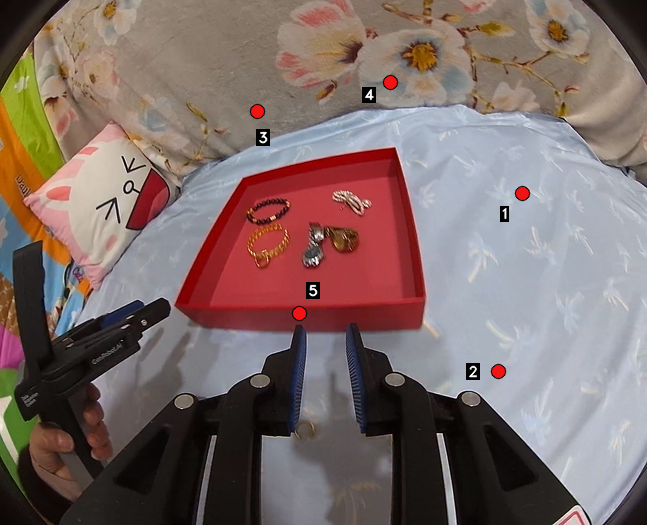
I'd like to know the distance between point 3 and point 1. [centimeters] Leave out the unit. 51.2
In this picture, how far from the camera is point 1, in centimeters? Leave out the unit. 24.0
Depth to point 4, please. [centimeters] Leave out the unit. 36.1
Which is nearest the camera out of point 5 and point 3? point 5
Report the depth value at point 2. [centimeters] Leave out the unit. 15.4
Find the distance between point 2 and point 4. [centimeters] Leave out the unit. 48.5
